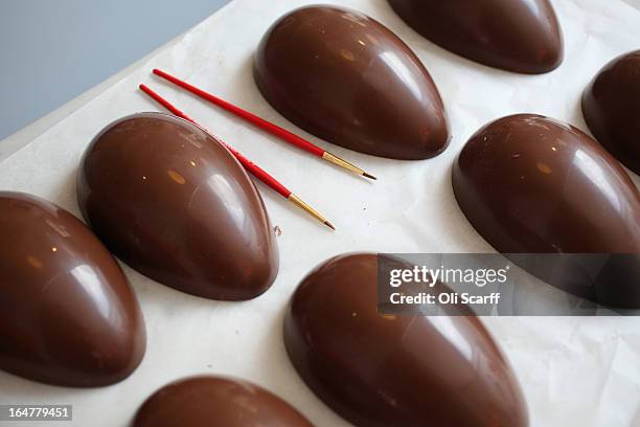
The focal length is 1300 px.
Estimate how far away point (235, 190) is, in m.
0.76
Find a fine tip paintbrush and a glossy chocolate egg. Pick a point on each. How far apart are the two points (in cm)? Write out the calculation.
Fine tip paintbrush: at (265, 125), depth: about 84.2 cm
Glossy chocolate egg: at (178, 207), depth: about 74.1 cm
Difference across the image: about 7.0 cm
Depth difference = 84.2 - 74.1 = 10.1 cm
Straight-line distance = sqrt(difference across the image^2 + depth difference^2) = sqrt(7.0^2 + 10.1^2) = 12.3 cm
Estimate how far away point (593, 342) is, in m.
0.76
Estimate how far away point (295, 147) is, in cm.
83.7
